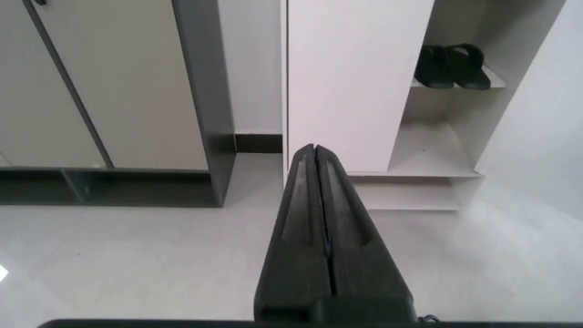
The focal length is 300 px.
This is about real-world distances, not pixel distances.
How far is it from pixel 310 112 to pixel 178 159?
0.31m

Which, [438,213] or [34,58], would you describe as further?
[438,213]

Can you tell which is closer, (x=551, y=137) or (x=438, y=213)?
(x=551, y=137)

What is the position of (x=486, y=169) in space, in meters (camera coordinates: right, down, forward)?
(0.423, 0.001, 0.652)

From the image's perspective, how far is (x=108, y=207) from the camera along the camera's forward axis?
777 millimetres

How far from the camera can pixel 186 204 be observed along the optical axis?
760 mm

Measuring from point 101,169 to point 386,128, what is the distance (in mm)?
634

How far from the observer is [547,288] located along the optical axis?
62.4cm

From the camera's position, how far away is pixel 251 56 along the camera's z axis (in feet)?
2.47

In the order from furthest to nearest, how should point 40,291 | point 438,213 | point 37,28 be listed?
point 438,213, point 40,291, point 37,28

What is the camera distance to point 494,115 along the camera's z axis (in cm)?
60.6

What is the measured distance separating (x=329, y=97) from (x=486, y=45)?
0.39 meters

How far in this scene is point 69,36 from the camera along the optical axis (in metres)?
0.50

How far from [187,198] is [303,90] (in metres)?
0.41

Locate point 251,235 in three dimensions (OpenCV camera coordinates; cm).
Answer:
(-9.2, 15.6, 71.5)

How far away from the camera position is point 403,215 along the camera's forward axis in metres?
0.75

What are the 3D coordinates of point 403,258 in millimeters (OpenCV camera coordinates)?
(248, 197, 671)

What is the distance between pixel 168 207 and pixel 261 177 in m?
0.26

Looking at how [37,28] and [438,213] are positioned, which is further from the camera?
[438,213]

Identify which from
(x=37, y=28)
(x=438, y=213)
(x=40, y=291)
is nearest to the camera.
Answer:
(x=37, y=28)

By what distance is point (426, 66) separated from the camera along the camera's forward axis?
0.62 metres

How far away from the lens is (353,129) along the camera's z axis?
1.968ft

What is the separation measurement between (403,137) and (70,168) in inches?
31.39
